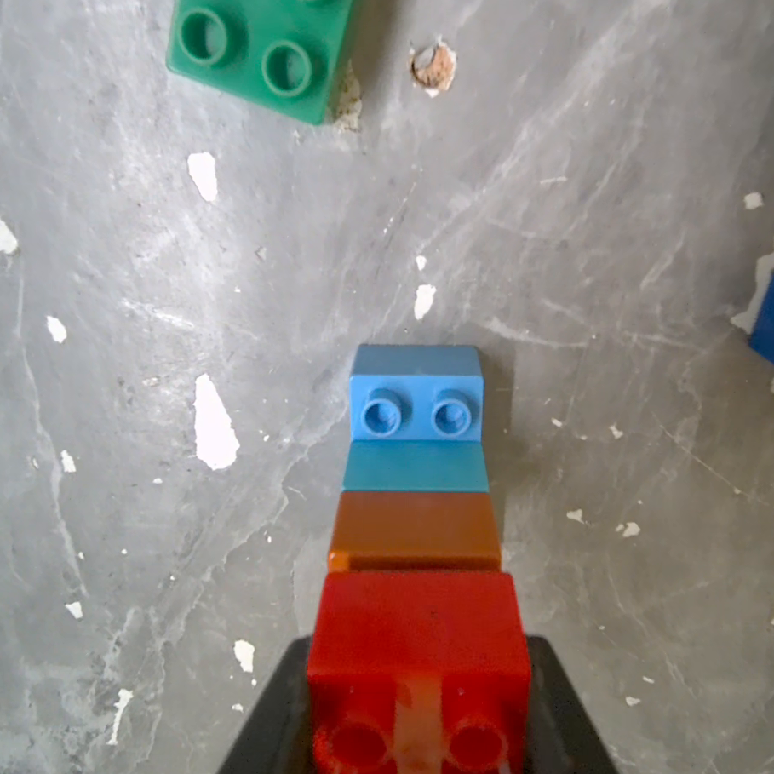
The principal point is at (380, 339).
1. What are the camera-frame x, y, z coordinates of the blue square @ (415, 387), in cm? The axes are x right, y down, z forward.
(0.2, 1.0, 13.4)
